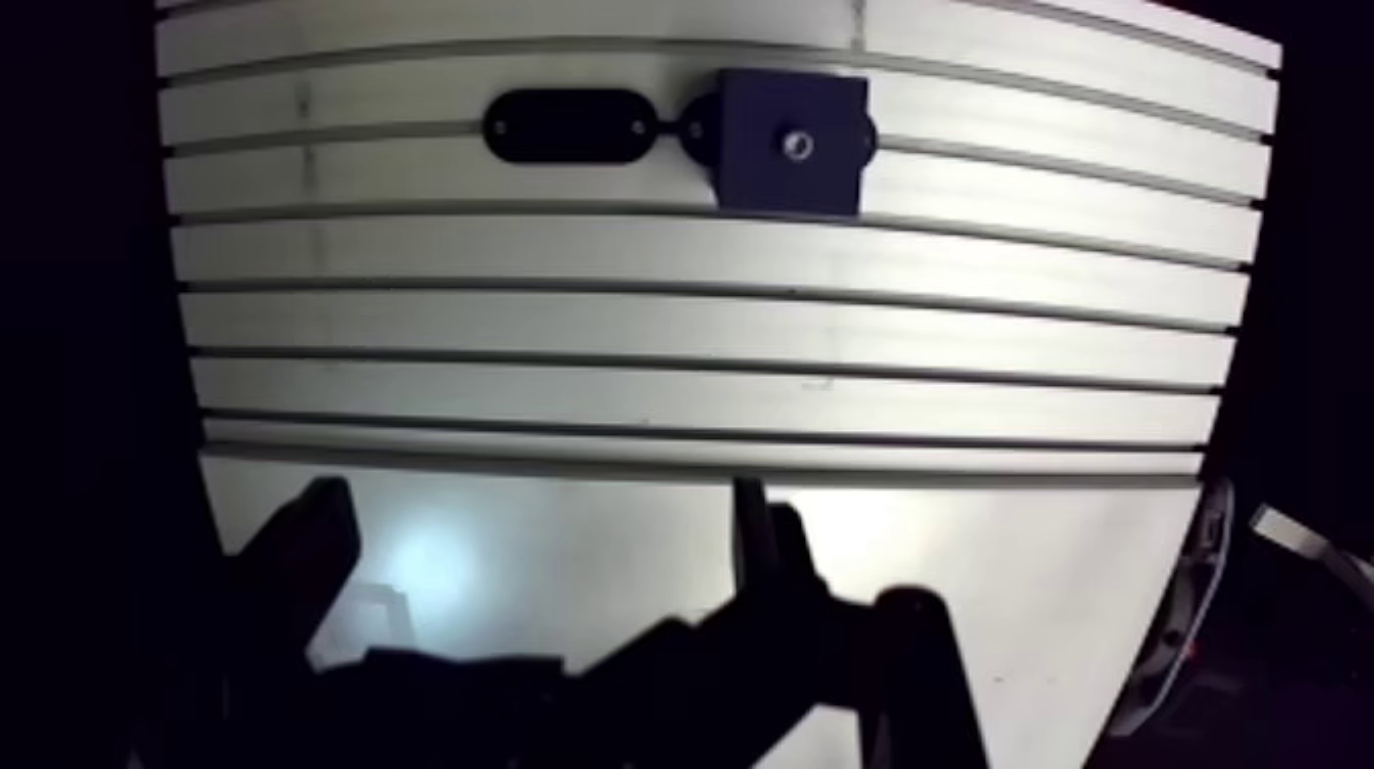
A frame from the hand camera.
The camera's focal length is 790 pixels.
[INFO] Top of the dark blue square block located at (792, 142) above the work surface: 7.9 centimetres.
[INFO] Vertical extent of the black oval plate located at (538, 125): 2.2 centimetres.
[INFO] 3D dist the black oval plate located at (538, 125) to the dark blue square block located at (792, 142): 15.0 centimetres.
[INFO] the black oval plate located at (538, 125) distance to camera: 43.0 centimetres.
